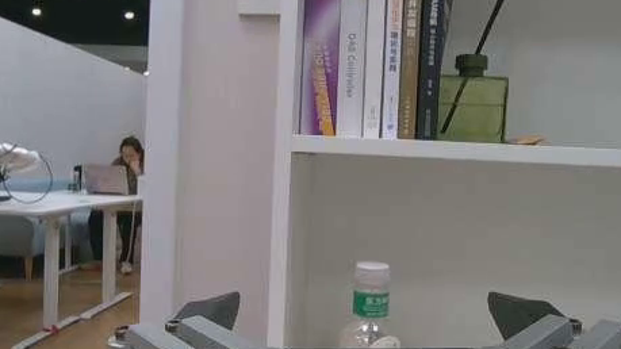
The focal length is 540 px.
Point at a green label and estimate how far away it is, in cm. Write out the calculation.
Location: (370, 305)
Edge pixels: (353, 304), (388, 304)
Size in pixels = 388 - 353 = 35 px
Physical size ~ 4.0 cm
Distance = focal length * physical size / size in pixels = 540 * 4.0 / 35 = 61.7 cm
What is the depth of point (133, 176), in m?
4.029
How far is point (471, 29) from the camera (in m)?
0.786
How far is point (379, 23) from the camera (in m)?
0.610
